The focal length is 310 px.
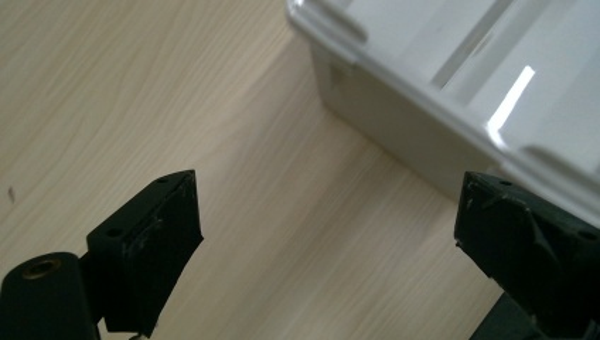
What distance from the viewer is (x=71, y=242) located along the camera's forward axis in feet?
0.894

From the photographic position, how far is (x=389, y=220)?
24.6cm

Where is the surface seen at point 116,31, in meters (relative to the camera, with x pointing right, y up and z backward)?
(-0.178, 0.134, -0.296)

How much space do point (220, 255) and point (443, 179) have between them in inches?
7.30

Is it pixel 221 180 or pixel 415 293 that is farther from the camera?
pixel 221 180

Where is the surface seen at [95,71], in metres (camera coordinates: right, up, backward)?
(-0.197, 0.095, -0.293)

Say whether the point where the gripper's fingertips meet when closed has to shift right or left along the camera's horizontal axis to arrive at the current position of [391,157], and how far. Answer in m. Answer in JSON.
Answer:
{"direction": "right", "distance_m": 0.065}

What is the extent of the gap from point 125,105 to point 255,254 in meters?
0.183

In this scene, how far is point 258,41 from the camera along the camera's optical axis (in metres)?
0.279

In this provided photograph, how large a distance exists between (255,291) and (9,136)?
27.9 cm

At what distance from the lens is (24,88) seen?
29.8 centimetres

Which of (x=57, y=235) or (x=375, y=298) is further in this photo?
(x=57, y=235)

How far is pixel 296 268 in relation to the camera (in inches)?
9.82

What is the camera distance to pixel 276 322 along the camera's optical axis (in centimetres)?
24.6

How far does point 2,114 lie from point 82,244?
15.7 centimetres

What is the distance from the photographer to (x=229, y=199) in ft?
0.861

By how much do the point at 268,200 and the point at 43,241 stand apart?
21.0 cm

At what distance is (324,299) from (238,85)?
19.6 cm

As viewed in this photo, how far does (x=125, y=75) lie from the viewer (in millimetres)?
289

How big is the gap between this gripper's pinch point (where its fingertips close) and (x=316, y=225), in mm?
144

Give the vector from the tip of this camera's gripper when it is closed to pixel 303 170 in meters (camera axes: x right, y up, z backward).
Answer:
(-0.007, 0.007, -0.145)

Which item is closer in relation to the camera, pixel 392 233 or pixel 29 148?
pixel 392 233

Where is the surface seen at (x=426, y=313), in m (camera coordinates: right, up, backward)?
(0.097, -0.110, -0.234)

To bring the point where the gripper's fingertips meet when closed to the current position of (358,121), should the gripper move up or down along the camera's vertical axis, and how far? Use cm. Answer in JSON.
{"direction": "up", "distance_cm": 4.5}

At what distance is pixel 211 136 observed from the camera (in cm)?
27.2
